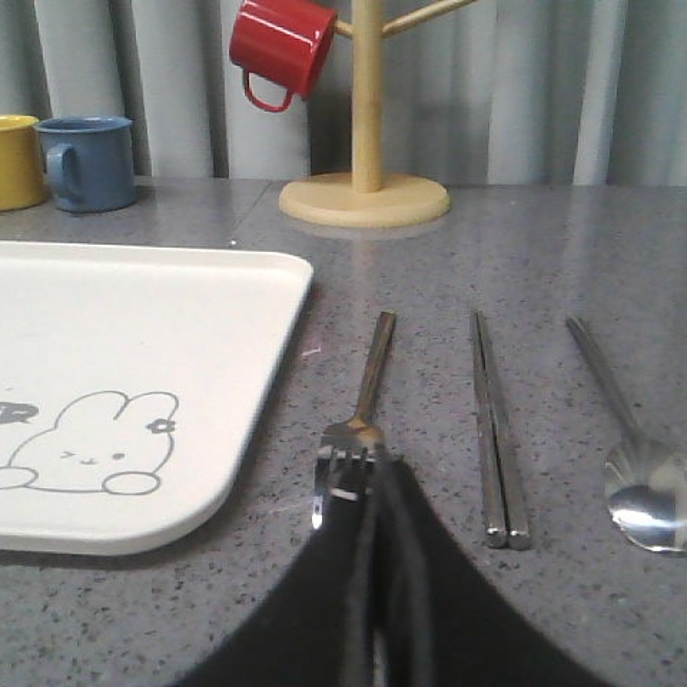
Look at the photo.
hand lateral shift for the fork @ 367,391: Left by 0.3 centimetres
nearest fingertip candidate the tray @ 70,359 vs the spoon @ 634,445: The spoon
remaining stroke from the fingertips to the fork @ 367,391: 18.8 centimetres
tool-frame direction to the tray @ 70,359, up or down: Down
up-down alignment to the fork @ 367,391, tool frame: Down by 6.7 centimetres
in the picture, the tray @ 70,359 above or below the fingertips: Above
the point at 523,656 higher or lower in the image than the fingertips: Lower
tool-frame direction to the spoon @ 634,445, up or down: Down
